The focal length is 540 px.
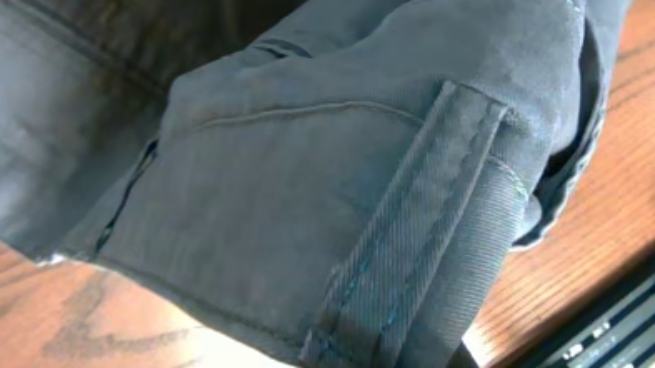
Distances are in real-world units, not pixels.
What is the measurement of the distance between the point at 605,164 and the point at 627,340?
0.128 metres

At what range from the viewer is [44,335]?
1.024ft

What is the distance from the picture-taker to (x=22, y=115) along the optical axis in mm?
297

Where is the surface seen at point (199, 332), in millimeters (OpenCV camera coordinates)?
(-71, 84, 327)

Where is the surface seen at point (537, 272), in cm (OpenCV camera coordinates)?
(14.7, 6.2, 36.7)

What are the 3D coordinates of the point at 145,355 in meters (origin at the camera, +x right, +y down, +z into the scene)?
(-0.098, 0.094, 0.323)

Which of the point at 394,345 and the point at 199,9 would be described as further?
the point at 199,9

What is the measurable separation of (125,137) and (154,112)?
0.020 metres

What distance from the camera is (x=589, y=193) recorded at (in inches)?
14.51

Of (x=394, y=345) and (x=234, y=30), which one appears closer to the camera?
(x=394, y=345)

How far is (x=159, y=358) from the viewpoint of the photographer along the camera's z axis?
1.066 feet

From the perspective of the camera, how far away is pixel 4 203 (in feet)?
0.985

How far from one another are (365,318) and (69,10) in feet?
0.905

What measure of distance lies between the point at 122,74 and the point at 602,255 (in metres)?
0.337

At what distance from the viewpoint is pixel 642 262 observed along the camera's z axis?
15.07 inches

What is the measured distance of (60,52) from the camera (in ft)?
0.971

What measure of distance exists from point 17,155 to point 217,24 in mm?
121

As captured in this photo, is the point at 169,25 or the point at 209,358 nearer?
the point at 169,25

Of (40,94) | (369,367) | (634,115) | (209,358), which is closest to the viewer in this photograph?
(369,367)

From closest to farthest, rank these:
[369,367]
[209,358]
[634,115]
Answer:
[369,367] < [209,358] < [634,115]

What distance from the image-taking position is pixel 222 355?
0.332 meters

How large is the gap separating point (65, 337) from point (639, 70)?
0.404m

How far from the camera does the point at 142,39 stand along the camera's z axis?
0.992 ft
